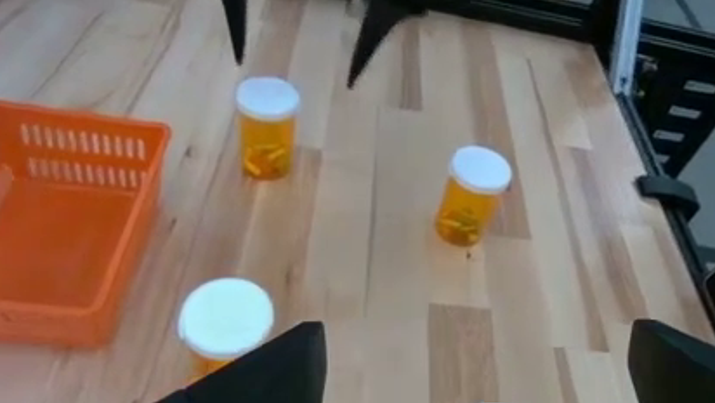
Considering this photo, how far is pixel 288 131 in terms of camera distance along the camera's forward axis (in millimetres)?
428

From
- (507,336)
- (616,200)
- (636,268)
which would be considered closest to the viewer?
(507,336)

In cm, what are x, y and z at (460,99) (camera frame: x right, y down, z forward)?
(10.7, -10.3, 57.6)

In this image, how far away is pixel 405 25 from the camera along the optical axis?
0.67 meters

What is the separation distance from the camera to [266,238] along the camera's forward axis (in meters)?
0.41

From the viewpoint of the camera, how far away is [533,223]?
46.1cm

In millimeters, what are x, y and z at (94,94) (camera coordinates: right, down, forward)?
(-211, -85, 498)

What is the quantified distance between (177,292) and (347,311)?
108 mm

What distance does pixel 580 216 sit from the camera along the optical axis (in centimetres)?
47.5

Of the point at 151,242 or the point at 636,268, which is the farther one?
the point at 636,268

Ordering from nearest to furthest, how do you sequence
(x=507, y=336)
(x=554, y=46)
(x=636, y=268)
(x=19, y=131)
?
(x=507, y=336), (x=19, y=131), (x=636, y=268), (x=554, y=46)

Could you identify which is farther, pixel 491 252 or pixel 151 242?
pixel 491 252

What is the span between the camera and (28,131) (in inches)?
15.80

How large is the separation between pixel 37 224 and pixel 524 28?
577 mm

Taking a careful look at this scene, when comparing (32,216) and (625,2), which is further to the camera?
(625,2)

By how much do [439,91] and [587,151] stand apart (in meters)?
0.16

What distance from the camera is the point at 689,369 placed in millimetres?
77

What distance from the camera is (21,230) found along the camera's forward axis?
388 millimetres

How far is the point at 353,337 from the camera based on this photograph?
362 mm

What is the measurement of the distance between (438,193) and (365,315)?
0.14 meters

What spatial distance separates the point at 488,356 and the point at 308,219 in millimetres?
167

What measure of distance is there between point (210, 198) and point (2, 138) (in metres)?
0.13

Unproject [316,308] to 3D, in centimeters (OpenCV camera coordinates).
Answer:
(-2.6, 7.1, 37.5)
